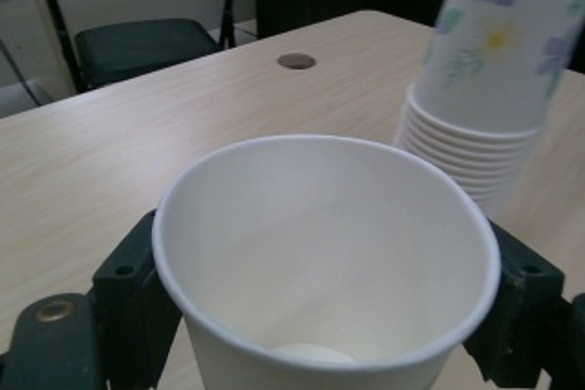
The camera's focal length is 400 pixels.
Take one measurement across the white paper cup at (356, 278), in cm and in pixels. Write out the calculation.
Real size ≈ 5.5 cm
Edge pixels: (161, 278), (498, 278)
Size in the image = 498 − 161 = 337 px
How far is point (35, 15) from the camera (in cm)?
131.7
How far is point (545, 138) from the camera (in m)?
0.379
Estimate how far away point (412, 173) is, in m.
0.090
